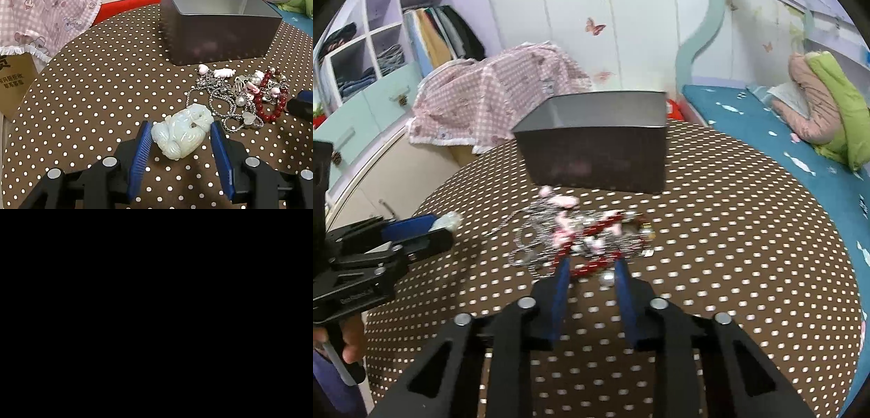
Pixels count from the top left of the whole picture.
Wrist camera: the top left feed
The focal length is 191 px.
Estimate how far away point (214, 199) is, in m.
0.127
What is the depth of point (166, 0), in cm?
21.7
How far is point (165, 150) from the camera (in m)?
0.114
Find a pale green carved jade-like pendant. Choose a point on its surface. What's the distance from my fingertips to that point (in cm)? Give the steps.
Where the fingertips would meet: at (180, 127), depth ~ 13.1 cm
Pale green carved jade-like pendant: at (182, 135), depth ~ 11.7 cm
Forward = object depth - fingertip depth = 11.7 - 13.1 = -1.4 cm
Right of the fingertips ~ 0.1 cm
Down from the fingertips ~ 0.2 cm
Total distance = sqrt(forward**2 + right**2 + down**2) = sqrt((-1.4)**2 + 0.1**2 + 0.2**2) = 1.4 cm
